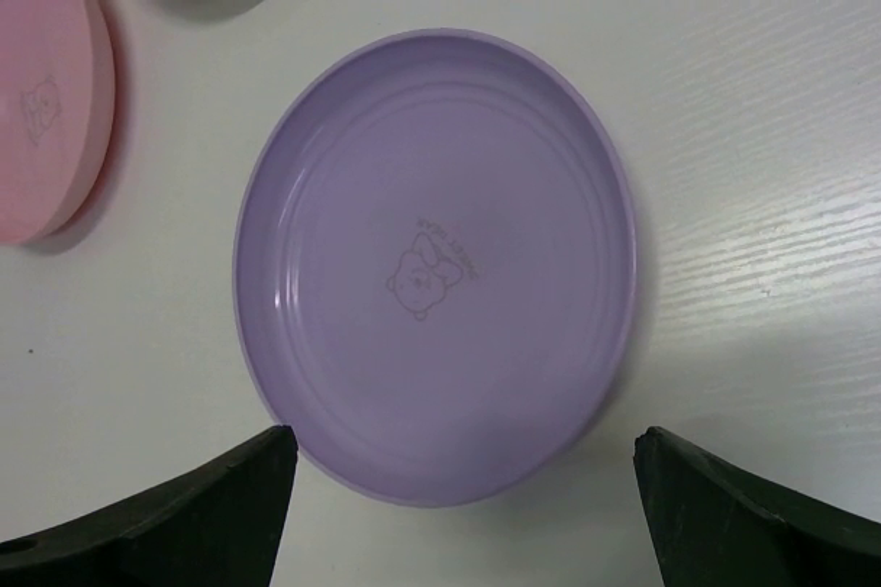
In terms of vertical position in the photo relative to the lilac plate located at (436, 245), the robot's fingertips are further down.
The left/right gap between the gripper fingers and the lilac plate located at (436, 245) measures 1.3 centimetres left.
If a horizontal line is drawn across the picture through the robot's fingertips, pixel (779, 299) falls above it.
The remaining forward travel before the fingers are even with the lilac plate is 12.5 centimetres.
